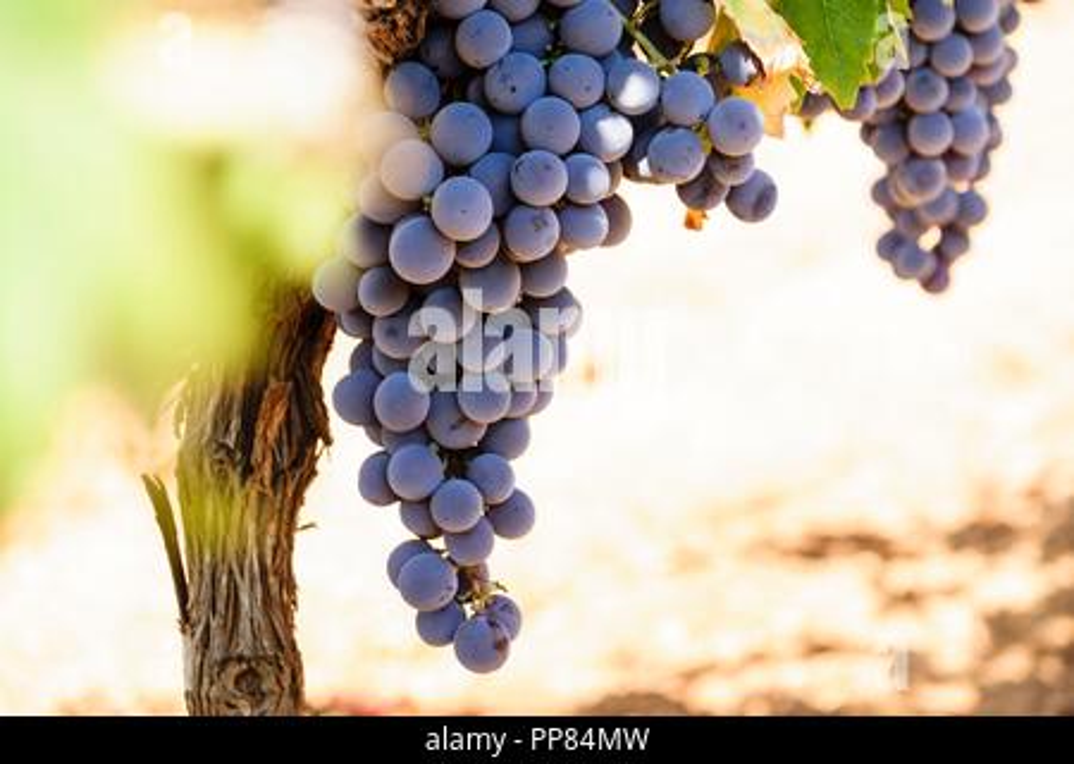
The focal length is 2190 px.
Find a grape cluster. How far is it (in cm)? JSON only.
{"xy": [693, 115], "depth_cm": 47.1}
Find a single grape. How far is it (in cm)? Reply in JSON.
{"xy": [421, 251], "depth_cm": 45.8}
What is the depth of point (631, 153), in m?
0.488
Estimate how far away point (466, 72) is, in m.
0.474
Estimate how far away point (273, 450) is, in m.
0.573
